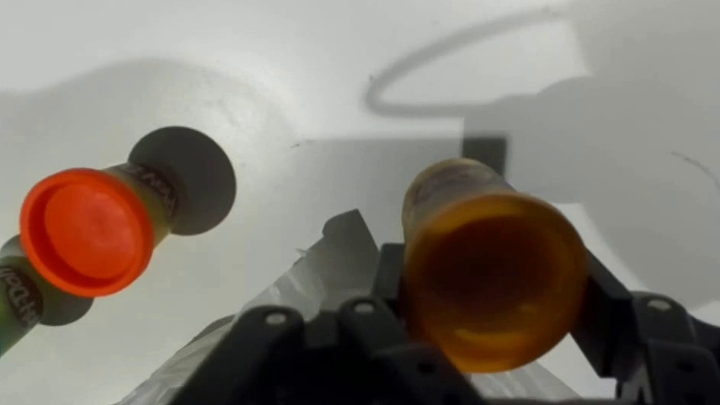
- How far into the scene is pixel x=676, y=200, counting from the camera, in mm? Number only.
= 247
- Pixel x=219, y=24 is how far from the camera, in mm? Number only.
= 245
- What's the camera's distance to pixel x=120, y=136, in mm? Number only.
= 265
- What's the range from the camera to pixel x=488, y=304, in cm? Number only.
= 14.9
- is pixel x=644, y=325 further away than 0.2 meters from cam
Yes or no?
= no
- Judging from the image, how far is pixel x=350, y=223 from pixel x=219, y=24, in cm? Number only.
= 10.6
